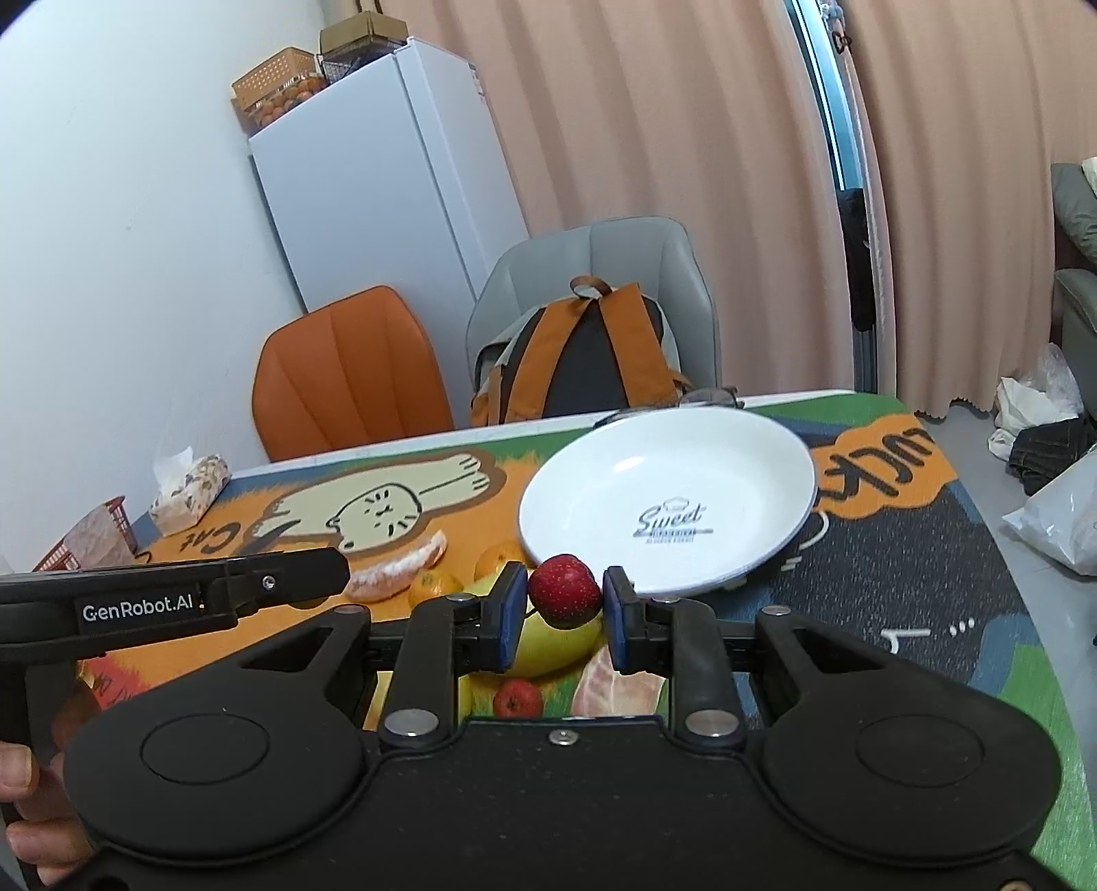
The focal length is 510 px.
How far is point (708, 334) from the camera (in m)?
0.730
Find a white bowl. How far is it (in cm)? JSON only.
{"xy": [687, 496], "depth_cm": 37.2}
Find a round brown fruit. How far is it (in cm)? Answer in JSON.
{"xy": [432, 582], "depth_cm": 32.2}
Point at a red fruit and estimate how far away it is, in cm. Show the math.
Pixel: (565, 592)
Edge pixels: (537, 610), (592, 574)
Size in the image = sqrt((592 - 537)^2 + (610 - 574)^2) = 66 px
Real size ≈ 1.6 cm
Depth = focal length * real size / size in the image = 510 * 1.6 / 66 = 12.4 cm
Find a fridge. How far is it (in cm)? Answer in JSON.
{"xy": [386, 177], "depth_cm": 100.4}
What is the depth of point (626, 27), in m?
1.064
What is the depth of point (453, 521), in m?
0.440
